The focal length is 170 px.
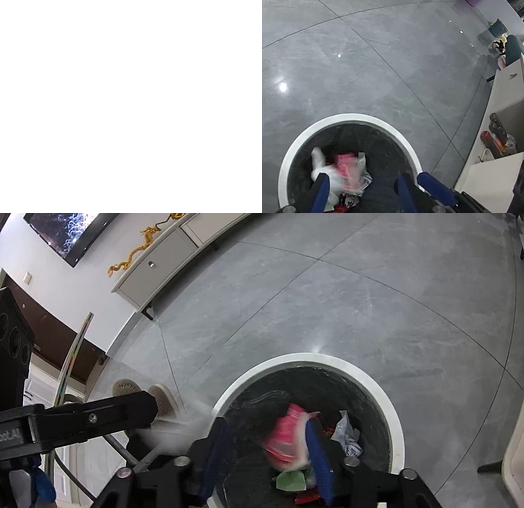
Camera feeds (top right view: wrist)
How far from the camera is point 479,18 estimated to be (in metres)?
2.494

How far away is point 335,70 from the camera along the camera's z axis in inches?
23.91

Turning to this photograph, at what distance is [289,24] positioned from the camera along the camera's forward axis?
1.947 feet

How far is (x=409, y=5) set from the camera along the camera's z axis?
1.174m

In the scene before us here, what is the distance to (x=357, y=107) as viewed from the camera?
1.931 feet

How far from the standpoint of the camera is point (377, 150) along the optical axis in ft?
1.165

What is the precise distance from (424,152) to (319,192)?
611mm

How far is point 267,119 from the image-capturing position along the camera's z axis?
418mm

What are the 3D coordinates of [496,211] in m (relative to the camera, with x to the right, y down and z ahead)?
(0.286, 0.250, 0.332)

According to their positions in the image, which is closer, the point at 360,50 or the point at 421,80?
the point at 360,50

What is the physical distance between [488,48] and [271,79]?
2218 millimetres

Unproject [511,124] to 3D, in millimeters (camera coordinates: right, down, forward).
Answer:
(616, 64, 745)

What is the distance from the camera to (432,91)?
32.73 inches

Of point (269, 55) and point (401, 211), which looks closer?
point (401, 211)

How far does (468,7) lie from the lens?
2.442 metres

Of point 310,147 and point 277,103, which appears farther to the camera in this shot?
point 277,103

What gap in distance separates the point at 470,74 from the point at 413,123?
2.444 ft

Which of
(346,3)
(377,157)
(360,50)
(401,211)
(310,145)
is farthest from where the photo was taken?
(346,3)

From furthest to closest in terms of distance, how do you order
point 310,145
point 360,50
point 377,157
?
point 360,50 > point 377,157 > point 310,145

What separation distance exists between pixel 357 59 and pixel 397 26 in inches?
16.40

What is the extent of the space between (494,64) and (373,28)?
155.2 centimetres

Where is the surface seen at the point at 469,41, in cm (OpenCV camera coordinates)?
(75.7, -64.0, 149.5)

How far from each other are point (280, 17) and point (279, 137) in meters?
0.558
